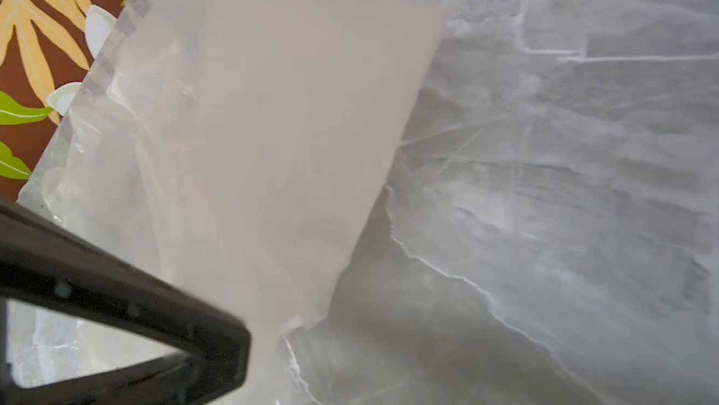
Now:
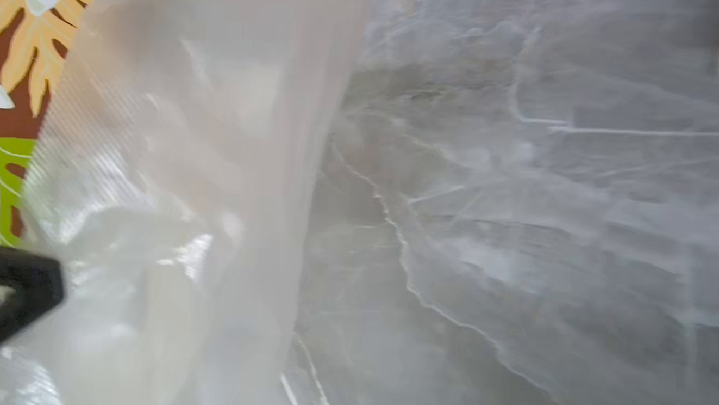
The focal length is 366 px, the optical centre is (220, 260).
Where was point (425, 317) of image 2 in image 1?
[410, 268]
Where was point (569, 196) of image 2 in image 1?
[578, 132]
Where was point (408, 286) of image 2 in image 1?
[392, 235]
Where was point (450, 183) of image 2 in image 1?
[444, 123]
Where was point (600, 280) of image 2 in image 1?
[611, 222]
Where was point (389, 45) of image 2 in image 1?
out of view
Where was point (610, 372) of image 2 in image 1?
[619, 324]
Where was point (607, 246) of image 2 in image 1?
[620, 184]
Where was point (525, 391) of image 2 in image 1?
[520, 347]
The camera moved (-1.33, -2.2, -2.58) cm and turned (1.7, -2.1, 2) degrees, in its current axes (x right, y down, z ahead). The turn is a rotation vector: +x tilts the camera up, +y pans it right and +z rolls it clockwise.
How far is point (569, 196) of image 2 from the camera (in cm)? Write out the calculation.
Same point in image 1: (578, 132)
Lens distortion: small, but non-square pixels can throw off triangulation
Depth ≈ 17.3 cm
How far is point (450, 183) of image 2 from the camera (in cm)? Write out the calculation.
Same point in image 1: (444, 123)
Lens distortion: small, but non-square pixels can throw off triangulation
Depth ≈ 20.8 cm
